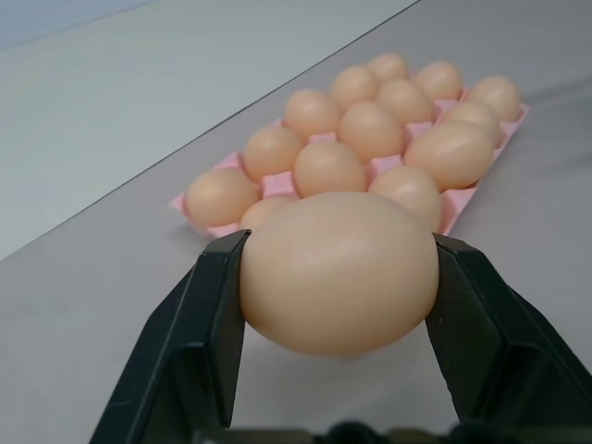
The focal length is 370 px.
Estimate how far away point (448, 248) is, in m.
0.08
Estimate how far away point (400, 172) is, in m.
0.18
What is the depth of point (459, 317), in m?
0.07
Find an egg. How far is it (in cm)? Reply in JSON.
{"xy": [453, 152], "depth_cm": 19.2}
